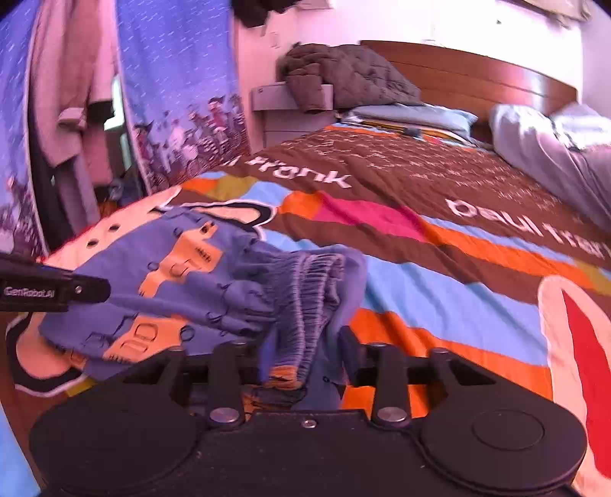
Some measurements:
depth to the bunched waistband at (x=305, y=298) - 14.6 centimetres
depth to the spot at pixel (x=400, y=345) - 18.3 centimetres
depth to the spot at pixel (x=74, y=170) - 58.5 centimetres
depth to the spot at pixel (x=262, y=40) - 118.4 centimetres
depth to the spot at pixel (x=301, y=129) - 134.4 centimetres
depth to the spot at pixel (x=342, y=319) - 14.9 centimetres
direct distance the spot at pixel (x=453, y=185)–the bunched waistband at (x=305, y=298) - 51.0 centimetres
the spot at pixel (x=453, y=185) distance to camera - 51.9 centimetres
